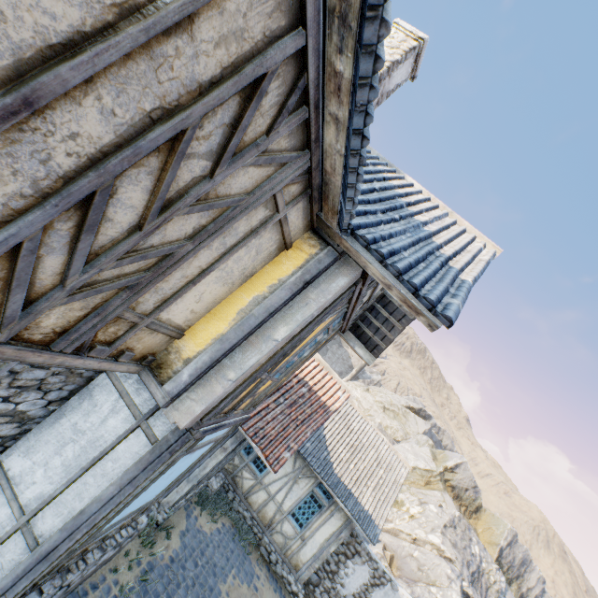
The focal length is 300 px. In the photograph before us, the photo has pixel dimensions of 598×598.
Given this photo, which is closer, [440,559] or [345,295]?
[345,295]

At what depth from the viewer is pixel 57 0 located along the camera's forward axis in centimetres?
111

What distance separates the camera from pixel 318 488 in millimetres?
11938

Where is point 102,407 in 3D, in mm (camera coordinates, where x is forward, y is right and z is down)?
(4145, -2726, 1509)

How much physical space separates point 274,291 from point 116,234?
209cm

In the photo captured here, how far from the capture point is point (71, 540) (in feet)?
12.1

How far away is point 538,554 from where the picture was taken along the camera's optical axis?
57.6 metres

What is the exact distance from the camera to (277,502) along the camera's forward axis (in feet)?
38.9

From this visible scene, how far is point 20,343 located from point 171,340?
5.36ft

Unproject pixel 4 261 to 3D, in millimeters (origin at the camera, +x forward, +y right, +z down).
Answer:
(1651, -1628, -209)

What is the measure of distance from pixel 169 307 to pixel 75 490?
2916mm

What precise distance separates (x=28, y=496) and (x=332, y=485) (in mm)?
10252

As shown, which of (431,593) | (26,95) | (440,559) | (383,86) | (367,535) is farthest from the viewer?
(440,559)

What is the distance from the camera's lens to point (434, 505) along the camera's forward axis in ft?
78.5

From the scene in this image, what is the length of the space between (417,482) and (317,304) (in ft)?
112

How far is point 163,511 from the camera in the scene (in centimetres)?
795

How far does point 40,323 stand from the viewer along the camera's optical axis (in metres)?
2.13

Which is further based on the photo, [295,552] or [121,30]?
[295,552]

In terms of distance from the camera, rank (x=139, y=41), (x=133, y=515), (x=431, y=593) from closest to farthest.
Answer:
1. (x=139, y=41)
2. (x=133, y=515)
3. (x=431, y=593)

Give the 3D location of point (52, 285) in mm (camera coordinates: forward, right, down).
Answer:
(1975, -1626, -89)

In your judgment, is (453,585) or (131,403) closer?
(131,403)

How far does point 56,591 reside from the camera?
13.7ft

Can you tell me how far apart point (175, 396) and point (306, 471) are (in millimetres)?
10553
